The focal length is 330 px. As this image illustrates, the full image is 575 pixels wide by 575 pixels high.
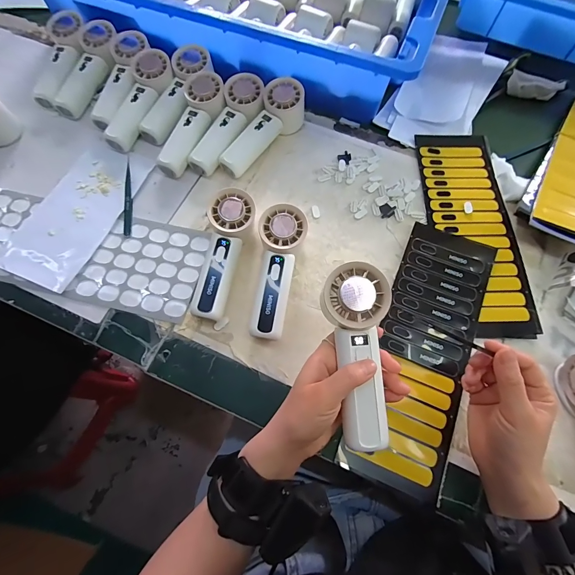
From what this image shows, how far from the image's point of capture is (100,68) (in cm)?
54.4

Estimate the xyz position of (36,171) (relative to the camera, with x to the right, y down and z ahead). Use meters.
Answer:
(-0.387, -0.179, 0.503)

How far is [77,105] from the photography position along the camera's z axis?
52.9 cm

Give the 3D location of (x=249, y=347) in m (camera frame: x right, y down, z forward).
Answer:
(-0.045, 0.070, 0.382)

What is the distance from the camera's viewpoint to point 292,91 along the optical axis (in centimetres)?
47.3

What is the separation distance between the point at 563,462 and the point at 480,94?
21.73 inches

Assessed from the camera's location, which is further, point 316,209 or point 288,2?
point 288,2

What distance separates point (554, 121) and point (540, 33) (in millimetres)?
186

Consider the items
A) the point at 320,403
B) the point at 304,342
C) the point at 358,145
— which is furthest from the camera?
the point at 358,145

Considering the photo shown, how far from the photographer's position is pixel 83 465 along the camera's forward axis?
3.167 feet

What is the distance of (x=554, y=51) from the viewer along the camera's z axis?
1.947 feet

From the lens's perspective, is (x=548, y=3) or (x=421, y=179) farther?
(x=548, y=3)

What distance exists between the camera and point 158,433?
3.366 feet

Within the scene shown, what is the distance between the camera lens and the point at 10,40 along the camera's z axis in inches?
25.46

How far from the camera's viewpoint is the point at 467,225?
0.44m

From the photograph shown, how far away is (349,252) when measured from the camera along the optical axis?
0.43 m

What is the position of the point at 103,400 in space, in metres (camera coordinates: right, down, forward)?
(-0.544, 0.335, 0.966)

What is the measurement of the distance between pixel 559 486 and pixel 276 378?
313 mm

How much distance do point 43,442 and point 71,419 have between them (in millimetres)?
90

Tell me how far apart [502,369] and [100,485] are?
3.777ft

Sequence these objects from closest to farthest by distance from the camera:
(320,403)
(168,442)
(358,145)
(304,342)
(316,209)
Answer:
1. (320,403)
2. (304,342)
3. (316,209)
4. (358,145)
5. (168,442)

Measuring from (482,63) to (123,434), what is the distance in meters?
1.29

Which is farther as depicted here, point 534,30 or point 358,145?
point 534,30
